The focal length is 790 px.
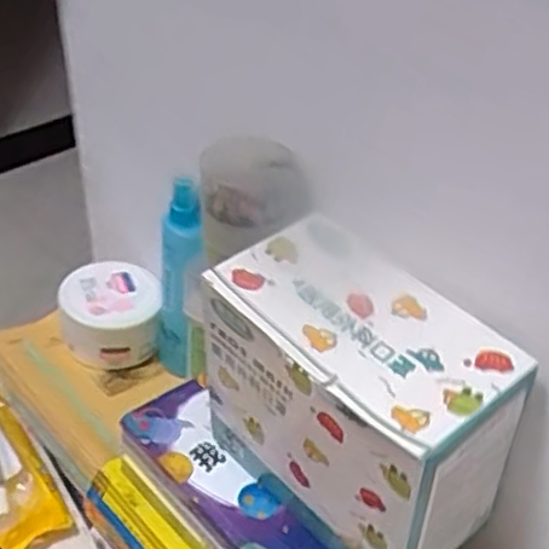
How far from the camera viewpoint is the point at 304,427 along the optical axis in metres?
0.468

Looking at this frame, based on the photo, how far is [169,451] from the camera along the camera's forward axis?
1.916ft

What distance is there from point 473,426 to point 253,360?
0.483ft

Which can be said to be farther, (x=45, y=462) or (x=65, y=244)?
(x=65, y=244)

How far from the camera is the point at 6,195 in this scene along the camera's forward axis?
83.15 inches

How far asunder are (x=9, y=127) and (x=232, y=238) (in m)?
1.748

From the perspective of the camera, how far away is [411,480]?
40.1 centimetres

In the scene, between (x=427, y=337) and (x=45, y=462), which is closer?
(x=427, y=337)

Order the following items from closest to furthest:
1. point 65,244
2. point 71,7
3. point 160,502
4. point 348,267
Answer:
point 348,267, point 160,502, point 71,7, point 65,244

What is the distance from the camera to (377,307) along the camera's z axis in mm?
479

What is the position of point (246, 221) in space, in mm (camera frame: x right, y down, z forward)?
(-19, -35, 539)

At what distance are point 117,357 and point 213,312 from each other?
11.00 inches

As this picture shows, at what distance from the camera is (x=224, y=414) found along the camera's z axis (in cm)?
55.4

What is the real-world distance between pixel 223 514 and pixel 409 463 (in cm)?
19.7

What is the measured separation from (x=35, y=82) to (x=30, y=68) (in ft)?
0.141

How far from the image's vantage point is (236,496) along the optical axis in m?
0.556

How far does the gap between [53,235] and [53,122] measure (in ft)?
0.931

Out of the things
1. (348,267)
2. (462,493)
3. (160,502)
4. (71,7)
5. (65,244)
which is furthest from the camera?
(65,244)

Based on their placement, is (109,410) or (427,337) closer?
(427,337)

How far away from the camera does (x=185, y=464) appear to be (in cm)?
57.5

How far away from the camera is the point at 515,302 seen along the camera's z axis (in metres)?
0.431

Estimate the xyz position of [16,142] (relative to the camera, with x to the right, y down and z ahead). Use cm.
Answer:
(-66.5, -34.1, 210.8)

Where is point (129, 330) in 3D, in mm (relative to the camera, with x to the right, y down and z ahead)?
(-133, 52, 741)
